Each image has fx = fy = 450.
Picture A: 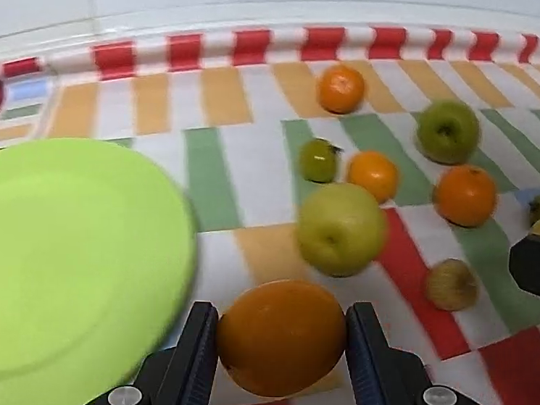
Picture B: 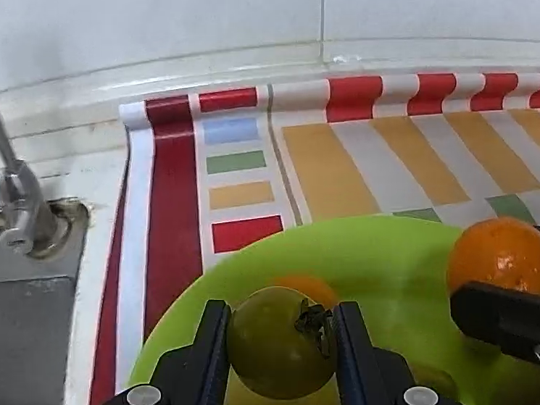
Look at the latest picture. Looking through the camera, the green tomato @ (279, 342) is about 0.098 meters away.
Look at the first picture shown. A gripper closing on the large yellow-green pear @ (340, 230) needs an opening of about 0.048 meters.
